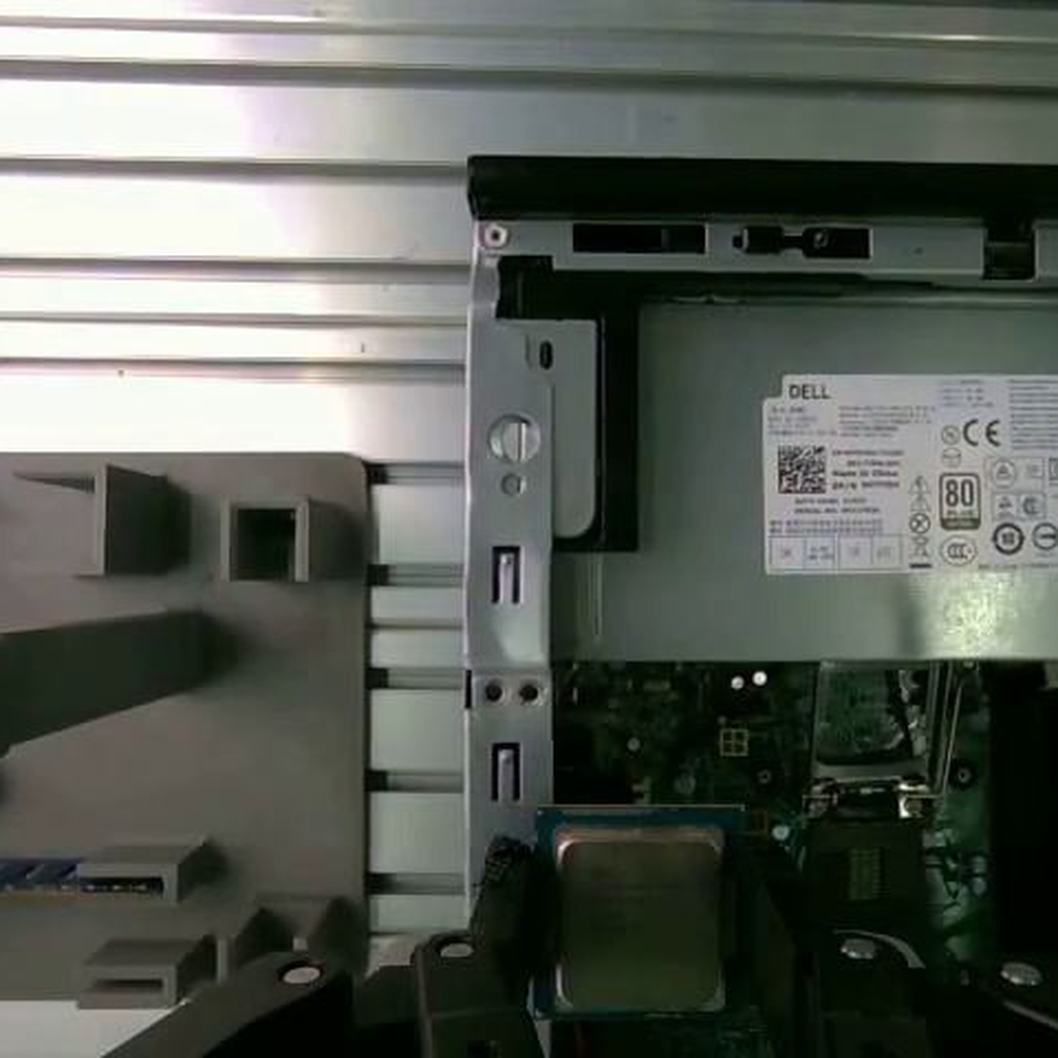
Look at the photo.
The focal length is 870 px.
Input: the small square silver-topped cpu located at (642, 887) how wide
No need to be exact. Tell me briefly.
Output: I'd say 3 cm.
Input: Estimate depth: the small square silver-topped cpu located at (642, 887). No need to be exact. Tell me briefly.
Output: 15 cm, roughly.
